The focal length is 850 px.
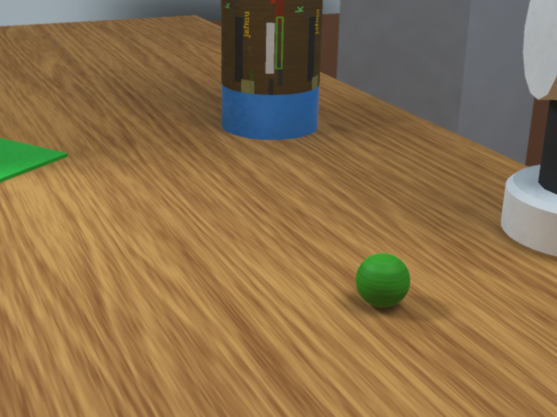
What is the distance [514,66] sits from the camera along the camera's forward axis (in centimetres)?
248.6

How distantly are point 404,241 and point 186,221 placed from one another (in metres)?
0.143

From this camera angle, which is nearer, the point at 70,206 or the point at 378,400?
the point at 378,400

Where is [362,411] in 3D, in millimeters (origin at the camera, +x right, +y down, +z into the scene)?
(37, 89, 373)

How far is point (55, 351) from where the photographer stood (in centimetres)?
41.3

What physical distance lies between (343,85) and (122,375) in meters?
0.593

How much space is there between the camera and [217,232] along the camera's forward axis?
55.1 centimetres

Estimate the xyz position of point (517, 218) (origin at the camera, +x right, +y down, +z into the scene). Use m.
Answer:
(0.149, 0.006, 0.535)

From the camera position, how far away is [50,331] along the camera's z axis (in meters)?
0.430

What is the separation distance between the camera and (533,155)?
2841mm

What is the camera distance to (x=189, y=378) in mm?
394

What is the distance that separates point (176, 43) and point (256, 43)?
0.446 metres

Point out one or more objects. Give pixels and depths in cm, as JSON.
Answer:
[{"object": "ball", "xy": [382, 280], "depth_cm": 44.6}]

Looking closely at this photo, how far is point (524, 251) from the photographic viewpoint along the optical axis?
21.06 inches

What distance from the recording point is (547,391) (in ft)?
1.284

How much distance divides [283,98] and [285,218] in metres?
0.182
